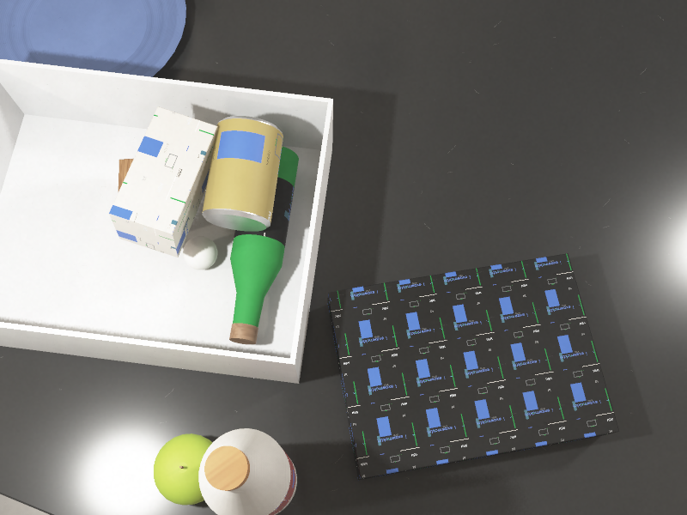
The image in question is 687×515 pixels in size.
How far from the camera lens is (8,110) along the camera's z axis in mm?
879

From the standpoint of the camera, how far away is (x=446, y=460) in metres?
0.747

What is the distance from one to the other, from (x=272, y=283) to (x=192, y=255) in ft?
0.325

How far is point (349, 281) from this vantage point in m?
0.862

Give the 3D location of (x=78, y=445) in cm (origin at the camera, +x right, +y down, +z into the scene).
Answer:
(-29.1, 20.7, 79.5)

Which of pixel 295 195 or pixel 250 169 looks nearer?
pixel 250 169

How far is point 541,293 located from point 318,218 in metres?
0.263

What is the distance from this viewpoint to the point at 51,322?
835mm

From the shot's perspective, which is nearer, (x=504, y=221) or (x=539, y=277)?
(x=539, y=277)

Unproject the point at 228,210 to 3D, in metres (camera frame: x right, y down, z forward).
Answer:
(-0.118, -0.048, 0.746)

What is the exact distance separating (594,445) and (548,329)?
0.469ft

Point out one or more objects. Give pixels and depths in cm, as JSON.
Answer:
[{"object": "bottle", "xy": [261, 256], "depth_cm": 80.6}, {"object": "can", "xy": [243, 174], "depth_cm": 75.3}]

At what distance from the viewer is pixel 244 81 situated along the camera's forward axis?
94.8 cm

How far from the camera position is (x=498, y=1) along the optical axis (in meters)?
0.998

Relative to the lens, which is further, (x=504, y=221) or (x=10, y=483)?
(x=504, y=221)

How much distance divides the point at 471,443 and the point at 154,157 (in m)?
0.445

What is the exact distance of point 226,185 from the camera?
0.752m

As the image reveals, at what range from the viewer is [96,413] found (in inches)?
31.74
